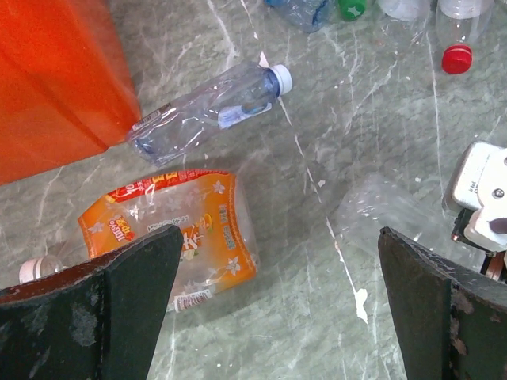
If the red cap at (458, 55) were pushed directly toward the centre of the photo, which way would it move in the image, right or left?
left
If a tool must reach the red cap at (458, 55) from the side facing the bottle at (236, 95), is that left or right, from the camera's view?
left
